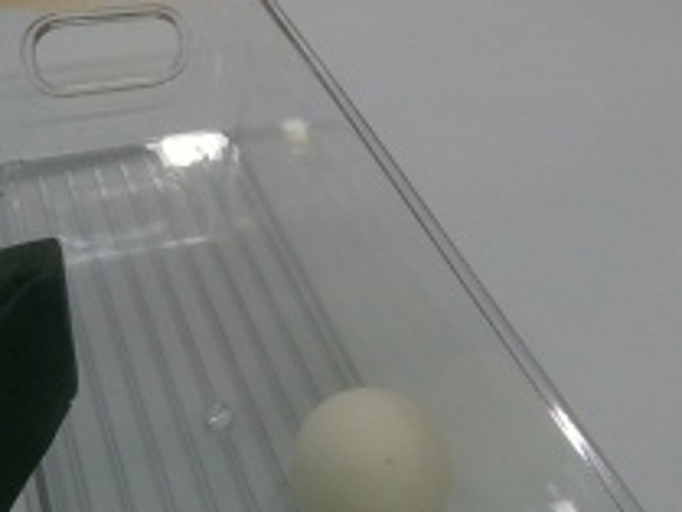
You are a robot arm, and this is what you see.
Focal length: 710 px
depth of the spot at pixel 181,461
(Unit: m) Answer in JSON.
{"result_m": 0.200}
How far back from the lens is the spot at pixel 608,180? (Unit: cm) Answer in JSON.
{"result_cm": 31.7}
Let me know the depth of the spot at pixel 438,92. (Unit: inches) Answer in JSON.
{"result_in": 13.3}
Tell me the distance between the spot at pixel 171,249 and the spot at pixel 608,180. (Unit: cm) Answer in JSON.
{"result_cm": 19.4}
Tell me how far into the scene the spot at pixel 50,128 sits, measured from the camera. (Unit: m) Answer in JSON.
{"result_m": 0.258}
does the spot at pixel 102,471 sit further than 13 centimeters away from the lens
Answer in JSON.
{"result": true}
